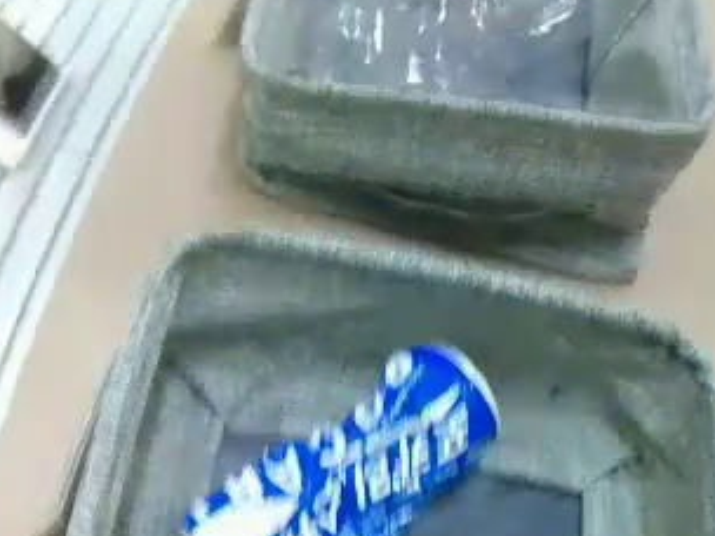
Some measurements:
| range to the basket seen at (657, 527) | 33.3 centimeters |
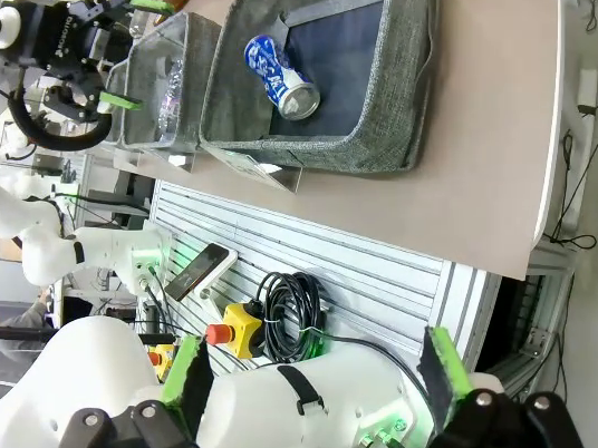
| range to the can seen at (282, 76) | 45.1 centimeters |
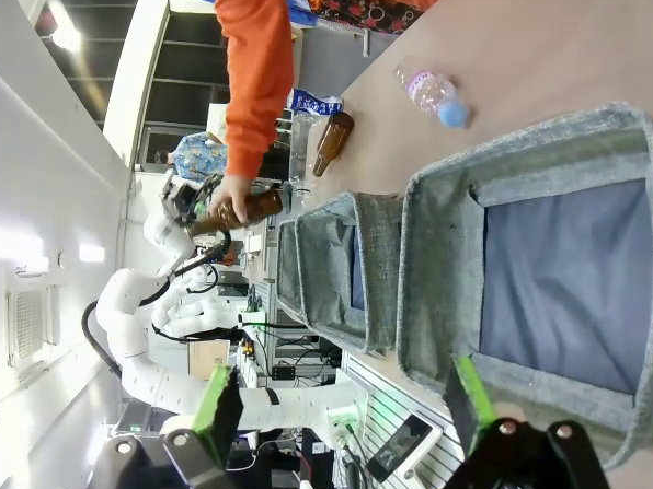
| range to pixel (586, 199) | 27.7 centimeters |
